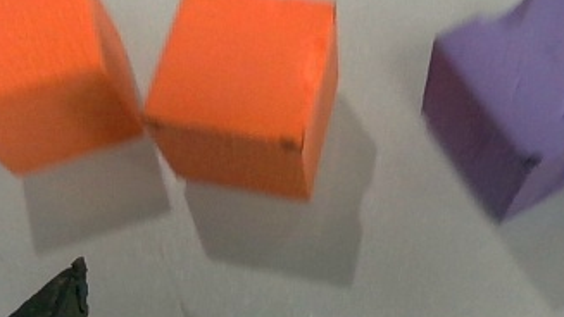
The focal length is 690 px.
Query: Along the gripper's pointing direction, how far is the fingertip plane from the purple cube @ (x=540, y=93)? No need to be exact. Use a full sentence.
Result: The fingertips would draw level with the purple cube @ (x=540, y=93) after a forward move of 13 cm.
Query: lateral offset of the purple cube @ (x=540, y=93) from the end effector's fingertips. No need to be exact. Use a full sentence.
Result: Measured sideways from the fingers, the position of the purple cube @ (x=540, y=93) is 8 cm right.
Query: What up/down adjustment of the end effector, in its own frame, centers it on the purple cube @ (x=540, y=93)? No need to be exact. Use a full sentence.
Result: The up/down move of the end effector in its own frame that lines it up with the purple cube @ (x=540, y=93) is 4 cm down.
